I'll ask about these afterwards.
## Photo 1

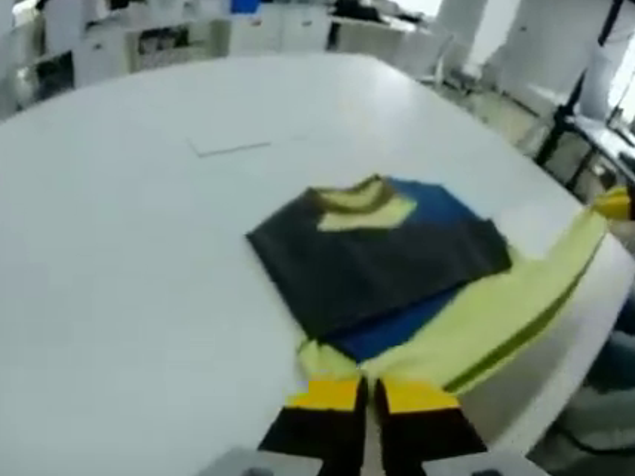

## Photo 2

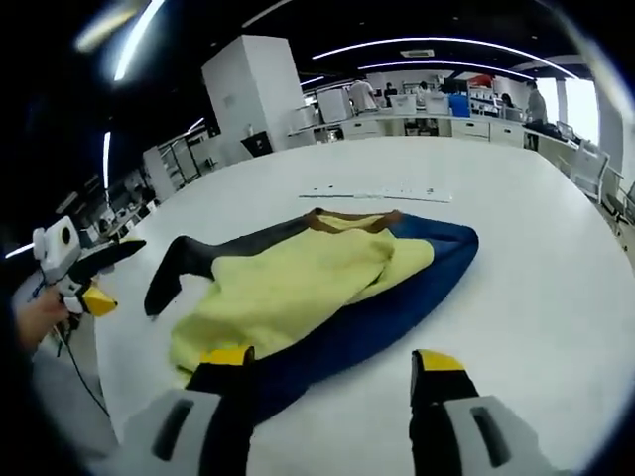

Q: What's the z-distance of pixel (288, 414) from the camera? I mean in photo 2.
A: 12.3 centimeters
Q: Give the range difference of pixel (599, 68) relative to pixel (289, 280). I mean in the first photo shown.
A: 22.4 centimeters
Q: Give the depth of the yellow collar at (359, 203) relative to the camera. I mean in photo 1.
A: 43.7 centimeters
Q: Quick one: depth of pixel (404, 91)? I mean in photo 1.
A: 85.5 centimeters
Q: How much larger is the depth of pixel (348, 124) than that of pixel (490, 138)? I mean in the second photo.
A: 61.3 centimeters
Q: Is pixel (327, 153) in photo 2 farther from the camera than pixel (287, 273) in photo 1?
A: yes
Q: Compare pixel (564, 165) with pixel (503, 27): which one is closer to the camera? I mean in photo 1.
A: pixel (564, 165)
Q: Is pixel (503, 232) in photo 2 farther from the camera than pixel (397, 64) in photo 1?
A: no
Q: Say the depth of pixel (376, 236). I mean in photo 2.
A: 25.1 centimeters
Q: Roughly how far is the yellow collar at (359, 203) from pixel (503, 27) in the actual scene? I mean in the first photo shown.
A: 460.1 centimeters
